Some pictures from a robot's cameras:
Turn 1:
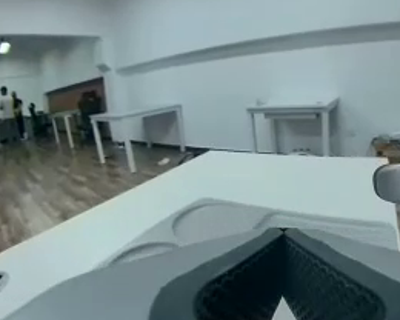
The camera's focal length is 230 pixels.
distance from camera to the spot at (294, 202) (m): 0.4
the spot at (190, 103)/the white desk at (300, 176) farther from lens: spot at (190, 103)
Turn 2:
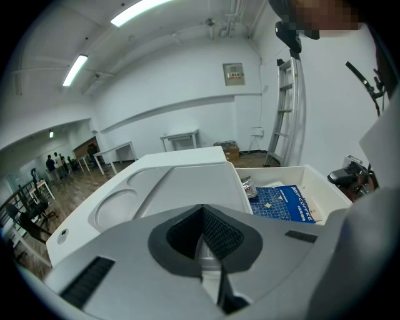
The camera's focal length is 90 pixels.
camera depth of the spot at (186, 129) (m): 2.4
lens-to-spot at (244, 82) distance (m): 1.7
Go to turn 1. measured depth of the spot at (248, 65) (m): 2.5
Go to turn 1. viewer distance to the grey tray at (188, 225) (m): 0.3
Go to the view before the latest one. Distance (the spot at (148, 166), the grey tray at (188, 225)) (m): 3.0
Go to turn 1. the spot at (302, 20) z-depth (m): 1.9
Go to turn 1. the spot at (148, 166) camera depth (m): 3.2
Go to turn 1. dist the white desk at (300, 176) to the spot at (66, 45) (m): 5.9
